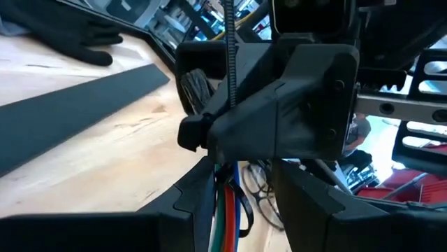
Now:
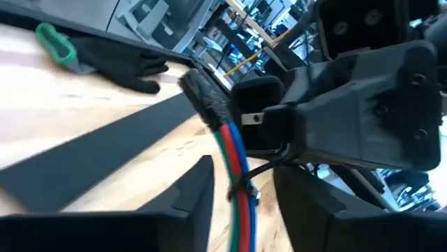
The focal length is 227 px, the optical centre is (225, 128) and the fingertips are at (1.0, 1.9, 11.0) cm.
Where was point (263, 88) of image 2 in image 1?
[209, 53]
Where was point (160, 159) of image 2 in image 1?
[111, 135]
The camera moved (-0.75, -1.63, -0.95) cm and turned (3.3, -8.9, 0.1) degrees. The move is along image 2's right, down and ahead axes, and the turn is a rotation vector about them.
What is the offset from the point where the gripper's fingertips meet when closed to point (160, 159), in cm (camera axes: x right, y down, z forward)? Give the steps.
Match in image 1: (111, 135)
Lens distortion: small
Without the rotation = (111, 135) rotated by (-3.3, 8.9, -0.1) degrees = (152, 147)
Shift in y = 147 - 159 = -12 px
Pixels from centre = 147 - 128 = 19 px
Depth = (focal length · move down - pixels from centre · move ahead) / shift = (227 · (-1.63) - 19 · (-0.95)) / (-12) = (-370.01 - (-18.05)) / (-12) = -351.96 / (-12) = 29.3 cm
Right of the camera = (x - centre x) · depth / focal length = (160 - 225) · 29.3 / 227 = -8.4 cm
Down from the camera = (y - centre y) · depth / focal length = (159 - 128) · 29.3 / 227 = 4.0 cm
From the fingertips = (right, down, depth) - fingertips = (-8.4, 4.0, 29.3) - (1.0, 1.9, 11.0) = (-9.4, 2.1, 18.3) cm
Is that point where the fingertips would close? no
